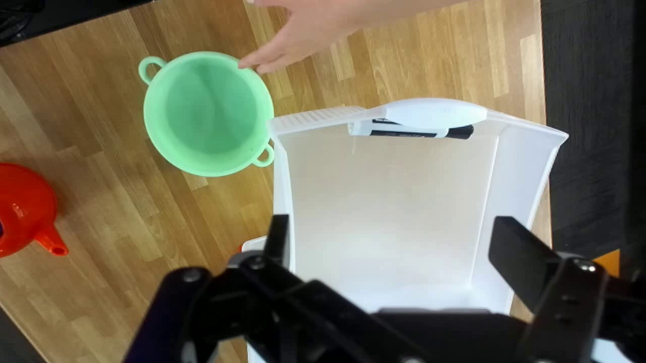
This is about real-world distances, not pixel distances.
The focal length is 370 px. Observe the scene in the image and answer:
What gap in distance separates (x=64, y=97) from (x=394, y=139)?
41.4 centimetres

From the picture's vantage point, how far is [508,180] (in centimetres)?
36.7

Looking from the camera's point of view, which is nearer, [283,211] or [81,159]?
[283,211]

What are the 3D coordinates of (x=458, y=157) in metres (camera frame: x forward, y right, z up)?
(0.373, 0.136, 0.026)

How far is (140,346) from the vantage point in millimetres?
81

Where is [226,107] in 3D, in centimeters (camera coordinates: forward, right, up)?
(47.2, -12.3, 9.7)

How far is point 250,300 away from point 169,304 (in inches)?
0.96

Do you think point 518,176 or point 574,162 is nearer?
point 518,176

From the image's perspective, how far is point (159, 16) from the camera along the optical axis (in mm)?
459

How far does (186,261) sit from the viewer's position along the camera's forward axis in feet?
1.905

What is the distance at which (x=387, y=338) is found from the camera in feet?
0.248

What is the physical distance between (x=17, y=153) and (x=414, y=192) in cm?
49.8

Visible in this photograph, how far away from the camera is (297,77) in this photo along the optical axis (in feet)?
1.722

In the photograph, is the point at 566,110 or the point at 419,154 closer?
the point at 419,154

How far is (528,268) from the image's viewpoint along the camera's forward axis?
0.433 ft

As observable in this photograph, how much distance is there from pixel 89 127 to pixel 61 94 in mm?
49

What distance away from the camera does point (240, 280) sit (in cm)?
11.0
